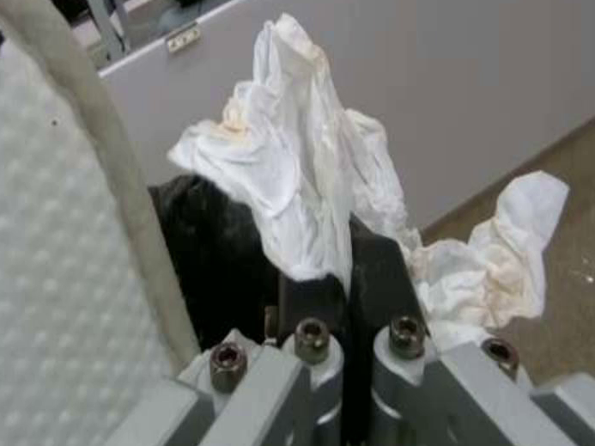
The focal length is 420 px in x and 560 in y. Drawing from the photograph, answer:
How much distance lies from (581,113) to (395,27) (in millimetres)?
438

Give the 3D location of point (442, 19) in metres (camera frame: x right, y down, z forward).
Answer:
(0.226, -0.239, 0.659)

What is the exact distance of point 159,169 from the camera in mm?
589

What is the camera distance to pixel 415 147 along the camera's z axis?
0.712 meters

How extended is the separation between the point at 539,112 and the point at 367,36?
0.376 m

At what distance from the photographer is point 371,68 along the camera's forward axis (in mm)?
645

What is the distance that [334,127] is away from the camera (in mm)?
121

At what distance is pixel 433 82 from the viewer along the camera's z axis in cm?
68.6

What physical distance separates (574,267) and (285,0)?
52.0 cm

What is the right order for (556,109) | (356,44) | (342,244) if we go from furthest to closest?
(556,109)
(356,44)
(342,244)

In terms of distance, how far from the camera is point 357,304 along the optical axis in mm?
104

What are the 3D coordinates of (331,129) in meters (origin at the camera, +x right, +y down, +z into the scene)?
(0.010, -0.020, 0.120)

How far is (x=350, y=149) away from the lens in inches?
5.18

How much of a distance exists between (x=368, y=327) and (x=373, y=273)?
0.016 m

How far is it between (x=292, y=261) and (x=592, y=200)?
0.779 metres

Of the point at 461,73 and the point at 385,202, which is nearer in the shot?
the point at 385,202

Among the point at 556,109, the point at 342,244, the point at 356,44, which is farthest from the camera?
the point at 556,109

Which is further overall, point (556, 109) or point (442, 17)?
point (556, 109)

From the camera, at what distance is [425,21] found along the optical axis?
0.651m

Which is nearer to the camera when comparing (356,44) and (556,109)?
(356,44)

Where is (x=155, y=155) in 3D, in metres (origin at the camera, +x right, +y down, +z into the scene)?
(-0.198, -0.071, 0.582)

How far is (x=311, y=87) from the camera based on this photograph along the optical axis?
0.393 ft

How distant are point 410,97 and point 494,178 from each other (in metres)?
0.231
